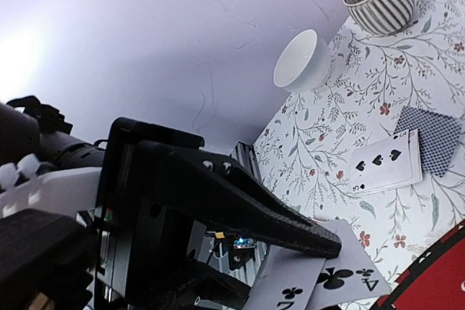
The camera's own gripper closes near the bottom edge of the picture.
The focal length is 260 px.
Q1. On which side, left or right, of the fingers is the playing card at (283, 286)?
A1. right

